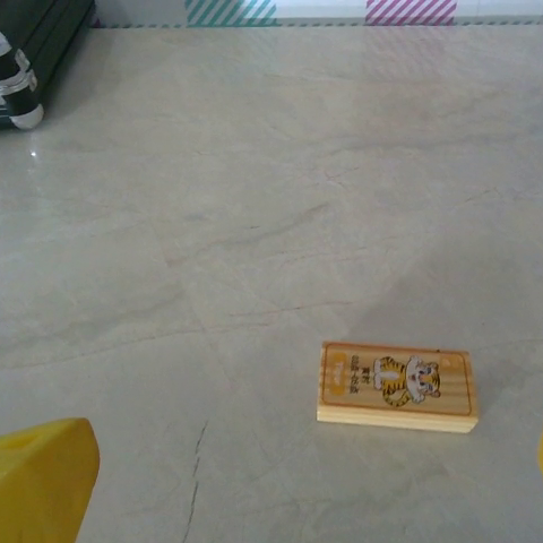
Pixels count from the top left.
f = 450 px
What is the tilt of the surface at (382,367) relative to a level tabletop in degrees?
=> 1°
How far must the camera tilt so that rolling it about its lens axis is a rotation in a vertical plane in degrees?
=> 50°
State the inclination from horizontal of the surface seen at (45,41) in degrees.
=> 89°
